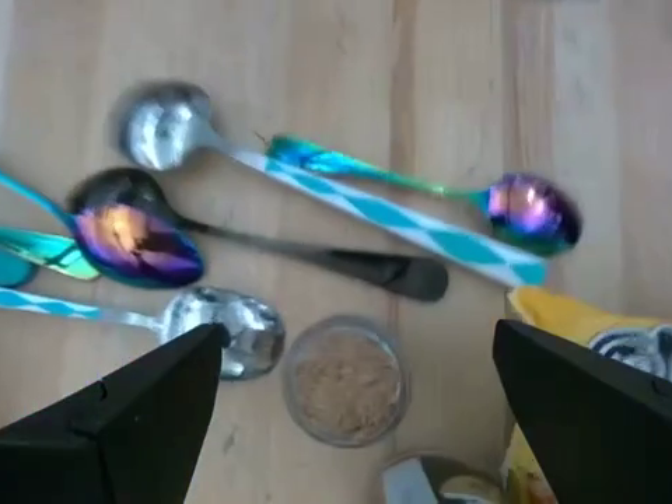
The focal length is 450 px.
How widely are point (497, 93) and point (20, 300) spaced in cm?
21.9

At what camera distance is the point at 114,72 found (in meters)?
0.21

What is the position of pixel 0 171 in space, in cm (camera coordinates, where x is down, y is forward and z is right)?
(-3.7, 20.1, -15.6)

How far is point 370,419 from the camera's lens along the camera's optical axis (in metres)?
0.13

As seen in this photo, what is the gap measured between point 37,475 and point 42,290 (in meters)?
0.17

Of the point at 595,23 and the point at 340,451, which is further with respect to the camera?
the point at 595,23

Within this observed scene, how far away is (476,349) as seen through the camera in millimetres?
182

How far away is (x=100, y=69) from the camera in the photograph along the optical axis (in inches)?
8.13

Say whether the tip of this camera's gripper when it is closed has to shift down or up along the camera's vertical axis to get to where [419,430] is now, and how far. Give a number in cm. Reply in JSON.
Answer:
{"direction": "down", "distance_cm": 5.0}

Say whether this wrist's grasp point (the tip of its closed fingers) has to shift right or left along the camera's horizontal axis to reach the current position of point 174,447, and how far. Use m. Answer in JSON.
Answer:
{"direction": "left", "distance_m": 0.033}

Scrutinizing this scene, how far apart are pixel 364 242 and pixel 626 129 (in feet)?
0.39

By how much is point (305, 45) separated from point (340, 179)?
6.7 centimetres

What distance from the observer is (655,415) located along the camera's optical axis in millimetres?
64

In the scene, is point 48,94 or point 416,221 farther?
point 48,94

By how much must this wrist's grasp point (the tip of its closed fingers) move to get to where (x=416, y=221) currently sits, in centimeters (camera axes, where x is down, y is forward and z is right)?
(-3.2, 6.9, 2.7)

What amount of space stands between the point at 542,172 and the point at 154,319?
172 mm

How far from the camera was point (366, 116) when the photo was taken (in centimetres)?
19.8

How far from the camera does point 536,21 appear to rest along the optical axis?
20.1 cm

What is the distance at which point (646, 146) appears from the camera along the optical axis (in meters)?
0.19

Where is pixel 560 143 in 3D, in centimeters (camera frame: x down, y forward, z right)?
(-4.5, 19.3, 9.3)

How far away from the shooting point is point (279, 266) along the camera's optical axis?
0.621ft

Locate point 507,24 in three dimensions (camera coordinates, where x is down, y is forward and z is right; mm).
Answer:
(-99, 201, 74)

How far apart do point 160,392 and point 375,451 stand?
0.13 m

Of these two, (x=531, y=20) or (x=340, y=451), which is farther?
(x=531, y=20)

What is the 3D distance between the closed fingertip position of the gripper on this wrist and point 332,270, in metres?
0.08
